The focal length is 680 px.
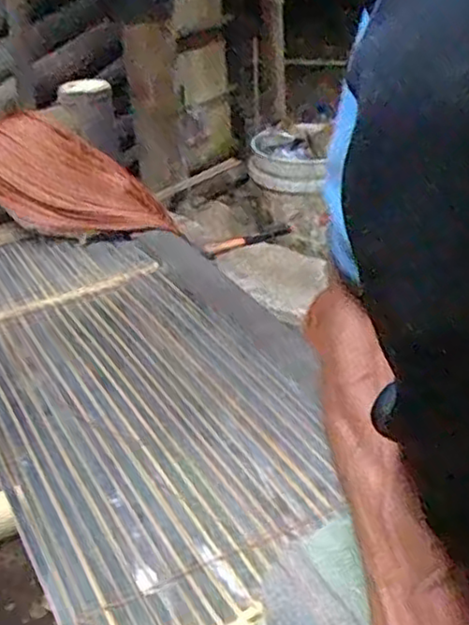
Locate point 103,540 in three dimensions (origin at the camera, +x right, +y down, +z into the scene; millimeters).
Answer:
(-97, 168, 493)

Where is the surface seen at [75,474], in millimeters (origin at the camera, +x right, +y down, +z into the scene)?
(-130, 133, 548)

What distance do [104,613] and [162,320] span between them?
36.2 centimetres

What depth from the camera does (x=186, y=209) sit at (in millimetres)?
1702

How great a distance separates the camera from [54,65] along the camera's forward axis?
1.54 m

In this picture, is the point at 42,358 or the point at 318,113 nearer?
the point at 42,358

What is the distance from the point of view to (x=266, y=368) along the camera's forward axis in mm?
667

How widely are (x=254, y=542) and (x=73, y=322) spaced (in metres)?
0.35

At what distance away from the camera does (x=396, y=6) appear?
28.8 centimetres

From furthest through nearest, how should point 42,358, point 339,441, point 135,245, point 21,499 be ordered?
point 135,245 → point 42,358 → point 21,499 → point 339,441

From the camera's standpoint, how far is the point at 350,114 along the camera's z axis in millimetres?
319

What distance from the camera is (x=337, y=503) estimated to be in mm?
522

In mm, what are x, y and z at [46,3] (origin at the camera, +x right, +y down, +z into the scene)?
(-400, -657, 1444)

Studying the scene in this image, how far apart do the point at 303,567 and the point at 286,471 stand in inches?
4.68

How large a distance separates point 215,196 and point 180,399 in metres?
1.27

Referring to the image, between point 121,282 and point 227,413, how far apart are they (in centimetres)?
28.4

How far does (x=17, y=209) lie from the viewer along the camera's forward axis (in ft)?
3.01

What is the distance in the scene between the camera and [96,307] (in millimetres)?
769

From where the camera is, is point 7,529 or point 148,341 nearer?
point 7,529

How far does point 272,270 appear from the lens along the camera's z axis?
1406mm

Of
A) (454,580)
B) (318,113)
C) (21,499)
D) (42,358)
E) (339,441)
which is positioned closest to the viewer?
(454,580)

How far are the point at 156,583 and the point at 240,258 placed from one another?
1.02m

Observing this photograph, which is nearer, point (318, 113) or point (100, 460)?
point (100, 460)
